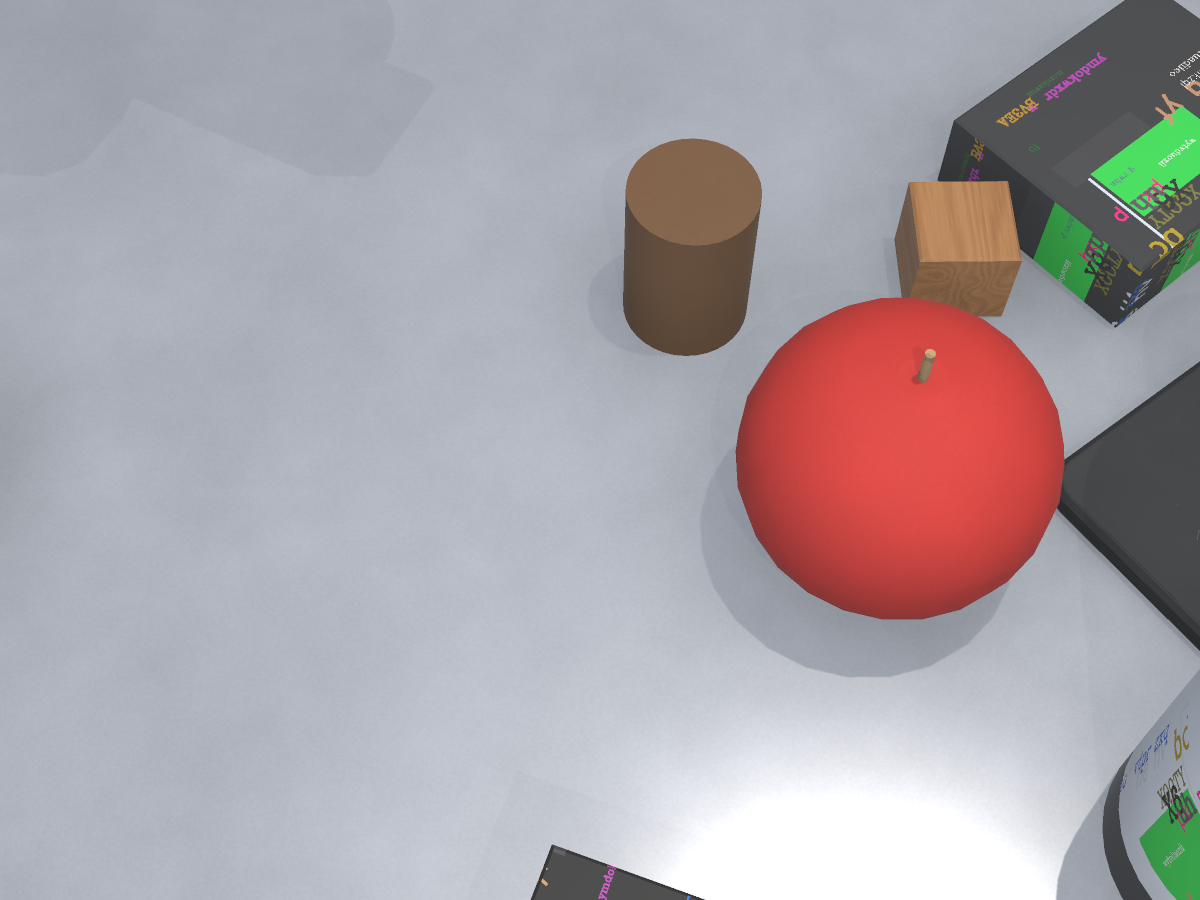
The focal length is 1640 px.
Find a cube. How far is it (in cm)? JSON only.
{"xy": [958, 245], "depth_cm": 45.6}
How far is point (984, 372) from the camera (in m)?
0.382
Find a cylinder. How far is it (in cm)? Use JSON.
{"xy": [689, 245], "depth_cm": 42.7}
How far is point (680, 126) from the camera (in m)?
0.515
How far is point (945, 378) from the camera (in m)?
0.379
